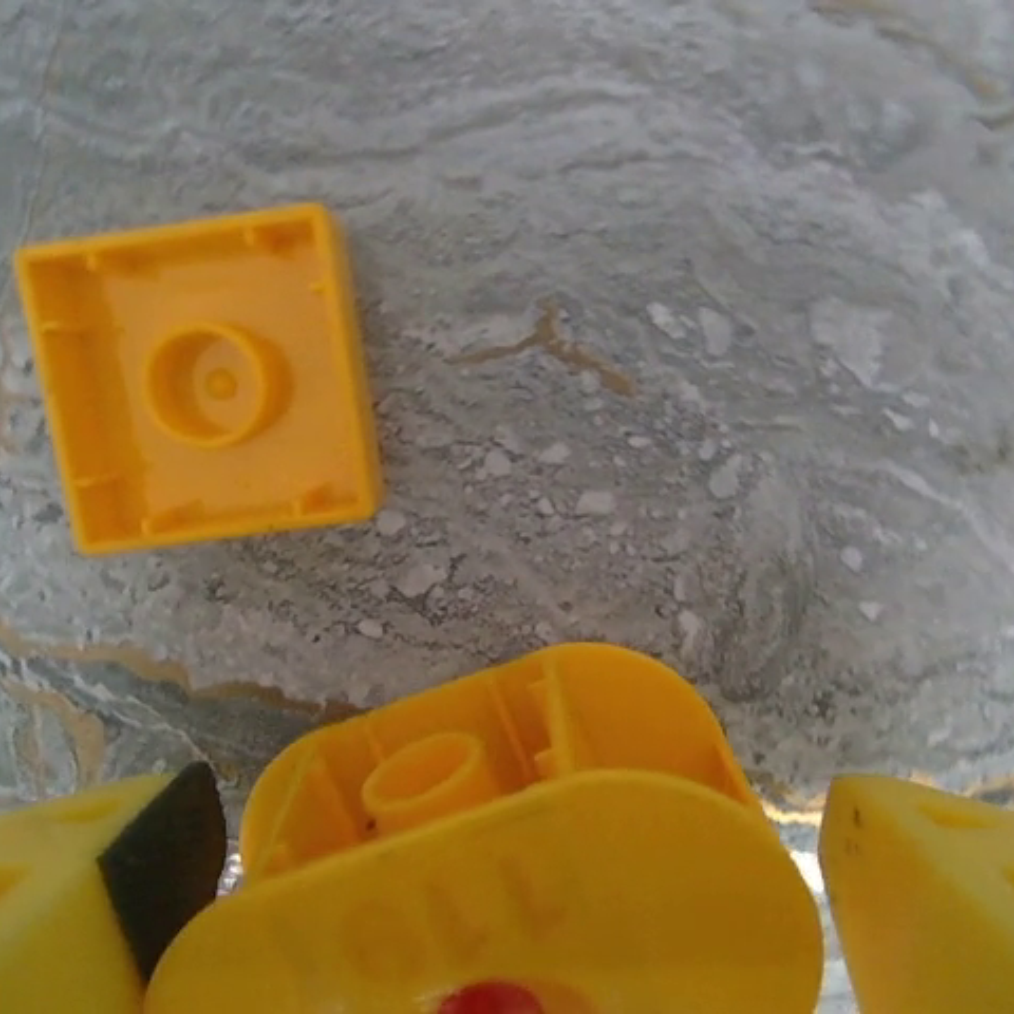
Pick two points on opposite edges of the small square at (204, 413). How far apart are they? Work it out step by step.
Real span ≈ 3.2 cm
Opposite edges: (176, 225), (223, 537)
Span in the image = sqrt((223 - 176)^2 + (537 - 225)^2) = 316 px
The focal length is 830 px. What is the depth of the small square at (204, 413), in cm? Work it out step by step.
Depth = focal length * real span / span in the image = 830 * 3.2 / 316 = 8.4 cm
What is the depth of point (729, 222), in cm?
9.3
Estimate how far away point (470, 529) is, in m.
0.099
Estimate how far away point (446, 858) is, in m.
0.064
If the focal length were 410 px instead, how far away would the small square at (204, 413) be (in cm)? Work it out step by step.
Depth = focal length * real span / span in the image = 410 * 3.2 / 316 = 4.2 cm
